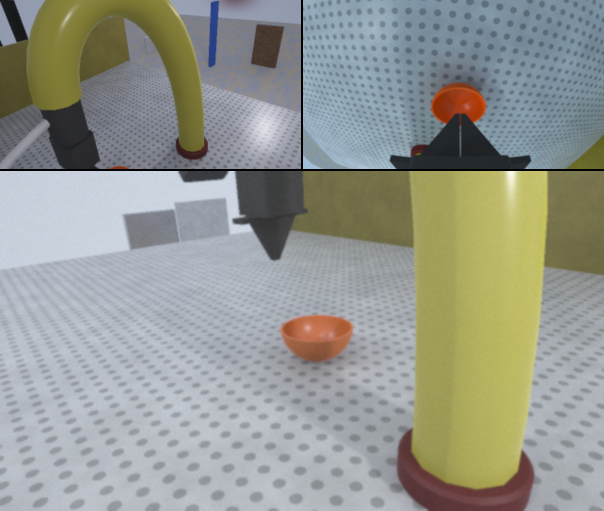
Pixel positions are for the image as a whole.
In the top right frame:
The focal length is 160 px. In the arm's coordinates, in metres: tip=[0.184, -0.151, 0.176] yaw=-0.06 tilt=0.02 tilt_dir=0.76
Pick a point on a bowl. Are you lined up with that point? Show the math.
Bowl: pixel (457, 103)
Spot straight below the gripper: (459, 60)
Gap right in the picture: about -0.003 m
Gap up in the picture: about -0.083 m
Picture right, in the arm's axes = (cos(yaw), sin(yaw)) = (cos(-0.06), sin(-0.06)) = (0.998, -0.060)
Picture up, in the arm's axes = (-sin(yaw), cos(yaw)) = (0.060, 0.998)
Move = gap right * picture right + gap up * picture up = -0.003 * (0.998, -0.060) + (-0.083) * (0.060, 0.998) = (-0.008, -0.083) m
Goal = tip + move = (0.184, -0.151) + (-0.008, -0.083) = (0.176, -0.234) m
Distance to move = sqrt((-0.008)^2 + (-0.083)^2) = 0.083 m
Lined up (within 0.02 m)? 0.083 >= 0.02, so no
